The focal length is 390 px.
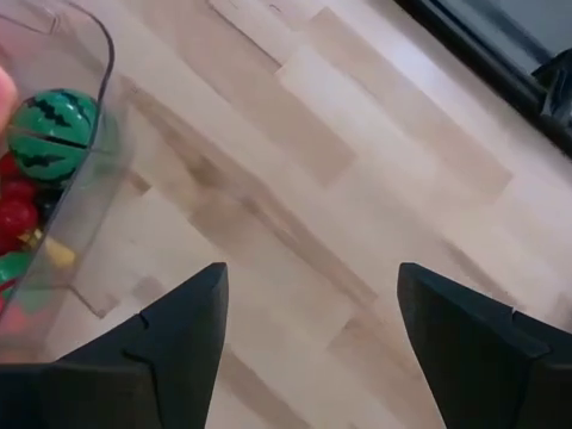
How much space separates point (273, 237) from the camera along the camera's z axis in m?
0.29

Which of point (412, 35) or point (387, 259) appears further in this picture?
point (412, 35)

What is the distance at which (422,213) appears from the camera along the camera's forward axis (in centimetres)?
31.1

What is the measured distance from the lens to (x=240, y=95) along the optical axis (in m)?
0.31

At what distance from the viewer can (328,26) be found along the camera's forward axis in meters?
0.34

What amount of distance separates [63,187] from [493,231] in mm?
321

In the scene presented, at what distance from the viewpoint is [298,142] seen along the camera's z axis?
0.31m

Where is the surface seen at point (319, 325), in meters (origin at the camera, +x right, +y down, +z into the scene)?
(0.024, 0.080, 0.280)

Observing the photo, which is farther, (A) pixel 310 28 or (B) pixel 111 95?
(A) pixel 310 28

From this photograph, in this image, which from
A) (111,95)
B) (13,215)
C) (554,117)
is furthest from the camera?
(554,117)

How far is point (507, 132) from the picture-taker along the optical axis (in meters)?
0.34

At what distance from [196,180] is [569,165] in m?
0.33

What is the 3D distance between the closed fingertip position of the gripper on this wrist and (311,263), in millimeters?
181

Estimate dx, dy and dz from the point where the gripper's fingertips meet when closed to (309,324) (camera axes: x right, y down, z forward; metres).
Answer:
(0.006, 0.061, 0.170)

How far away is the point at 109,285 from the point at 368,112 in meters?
0.24

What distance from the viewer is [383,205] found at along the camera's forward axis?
30.8 cm

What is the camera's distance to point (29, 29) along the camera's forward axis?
293mm

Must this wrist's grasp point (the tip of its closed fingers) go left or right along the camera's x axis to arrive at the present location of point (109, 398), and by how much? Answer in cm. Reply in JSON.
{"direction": "left", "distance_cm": 3.2}

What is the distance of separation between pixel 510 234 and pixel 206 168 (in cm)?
25.2

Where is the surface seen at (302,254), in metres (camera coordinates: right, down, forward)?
(0.012, 0.029, 0.289)

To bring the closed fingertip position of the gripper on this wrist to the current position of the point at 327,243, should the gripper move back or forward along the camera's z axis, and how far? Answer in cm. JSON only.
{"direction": "forward", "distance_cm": 18.5}

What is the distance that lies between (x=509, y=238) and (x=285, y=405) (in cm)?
22.2

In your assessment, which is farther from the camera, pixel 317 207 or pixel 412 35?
pixel 412 35

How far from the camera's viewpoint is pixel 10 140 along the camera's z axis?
8.81 inches

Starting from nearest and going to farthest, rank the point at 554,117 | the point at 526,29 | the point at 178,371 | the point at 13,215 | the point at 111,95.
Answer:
1. the point at 178,371
2. the point at 13,215
3. the point at 111,95
4. the point at 554,117
5. the point at 526,29

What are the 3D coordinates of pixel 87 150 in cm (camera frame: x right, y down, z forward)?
(-11.6, -3.7, 22.7)

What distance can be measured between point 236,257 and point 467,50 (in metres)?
0.27
